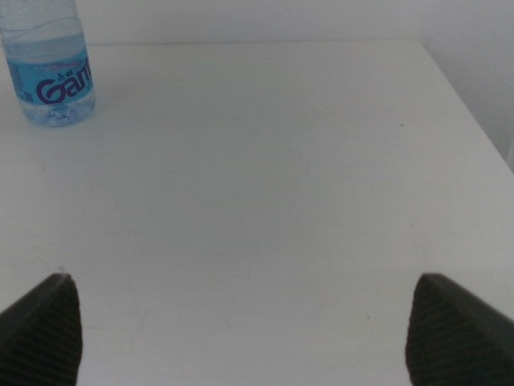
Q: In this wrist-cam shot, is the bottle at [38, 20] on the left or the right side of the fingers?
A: Left
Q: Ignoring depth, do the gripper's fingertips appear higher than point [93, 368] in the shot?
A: Yes
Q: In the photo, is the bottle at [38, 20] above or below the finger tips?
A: Above
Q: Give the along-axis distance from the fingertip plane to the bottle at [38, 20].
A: 13.3 in
